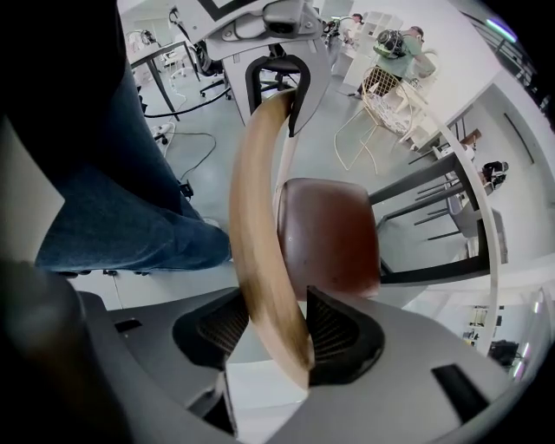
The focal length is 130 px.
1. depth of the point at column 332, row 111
124.2 centimeters.
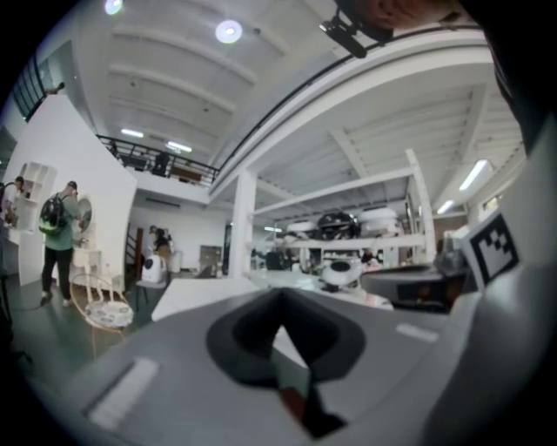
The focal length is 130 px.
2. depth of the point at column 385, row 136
135.8 centimeters.
